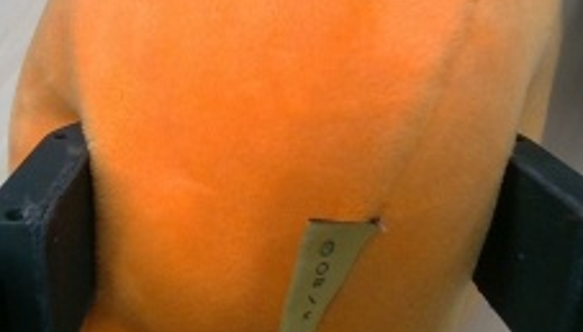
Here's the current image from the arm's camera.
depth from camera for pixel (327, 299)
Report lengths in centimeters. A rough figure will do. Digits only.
8
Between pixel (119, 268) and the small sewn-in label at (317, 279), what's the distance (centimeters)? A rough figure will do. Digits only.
3
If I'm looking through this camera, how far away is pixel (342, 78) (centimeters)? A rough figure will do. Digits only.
7
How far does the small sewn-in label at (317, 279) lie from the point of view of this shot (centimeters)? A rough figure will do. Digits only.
8
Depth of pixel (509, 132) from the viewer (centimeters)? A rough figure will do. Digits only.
8
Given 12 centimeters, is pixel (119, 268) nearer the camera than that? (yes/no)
Yes.
